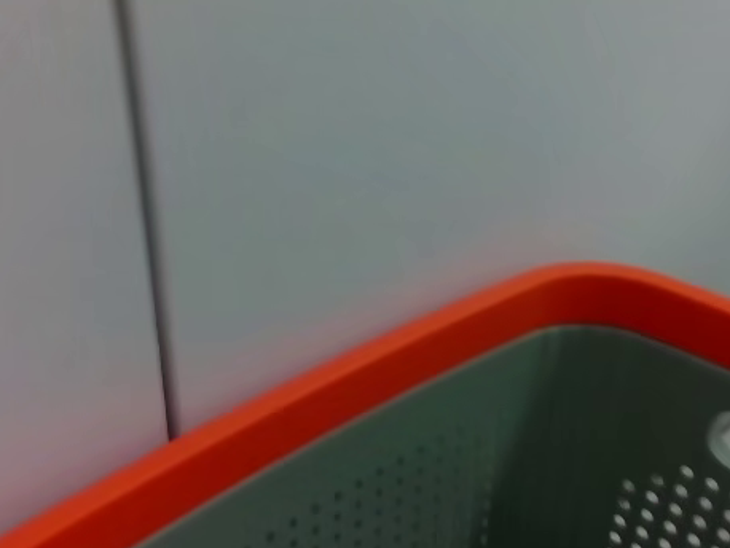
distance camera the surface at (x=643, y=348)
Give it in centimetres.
About 37.7cm
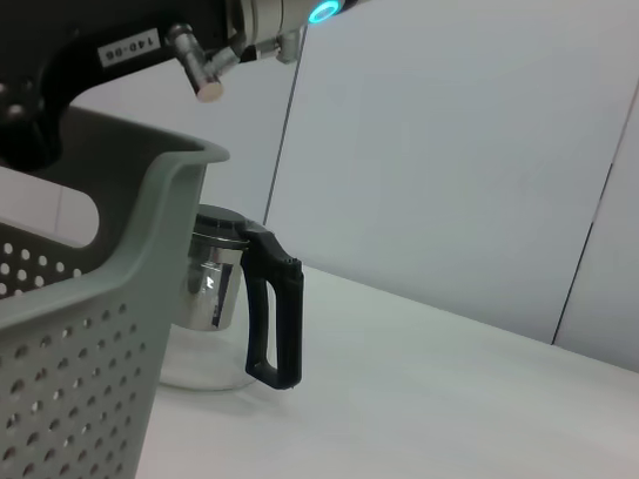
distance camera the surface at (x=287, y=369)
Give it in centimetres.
About 48.5cm
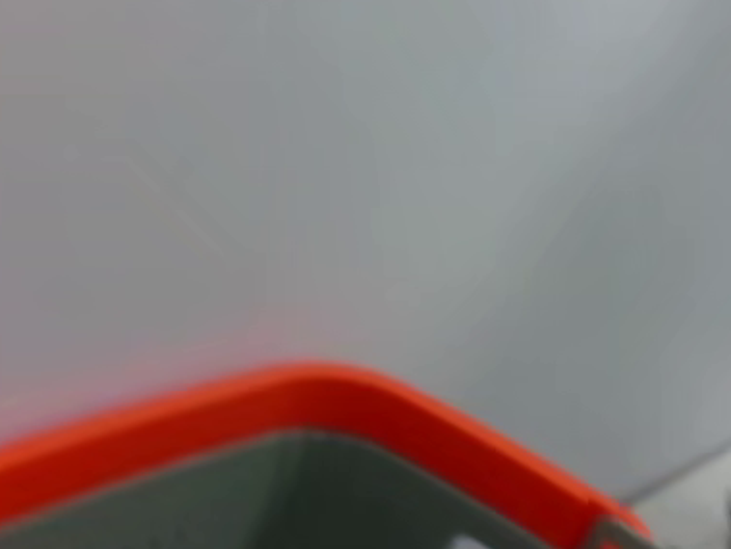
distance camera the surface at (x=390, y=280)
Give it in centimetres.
About 46.6cm
